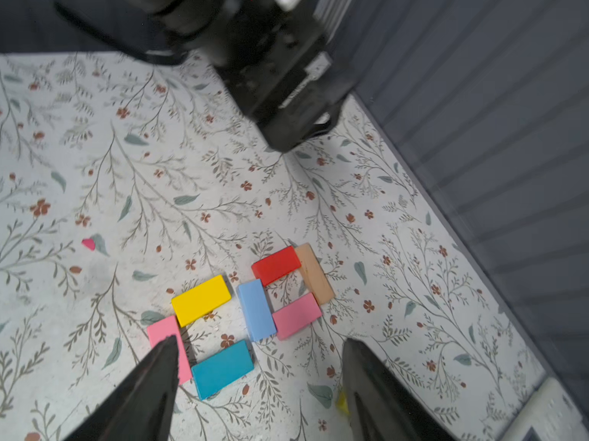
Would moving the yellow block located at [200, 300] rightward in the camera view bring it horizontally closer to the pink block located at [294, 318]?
yes

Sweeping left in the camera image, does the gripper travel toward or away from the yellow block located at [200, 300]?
toward

